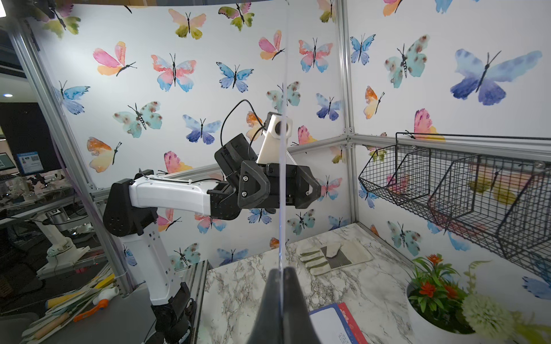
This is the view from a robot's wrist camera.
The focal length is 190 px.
[request] I'm trying to tell which is farther from the camera, the point at 482,254 or the glove @ 333,256.
[reply] glove @ 333,256
[request] How far is the point at 192,329 from the glove @ 333,256, in meters? Number only.
[reply] 0.514
[request] i need the depth for the point at 252,267
[meters] Number only.
[reply] 0.763
[request] camera to the point at 122,283 distance pls
[meters] Number only.
[reply] 0.725
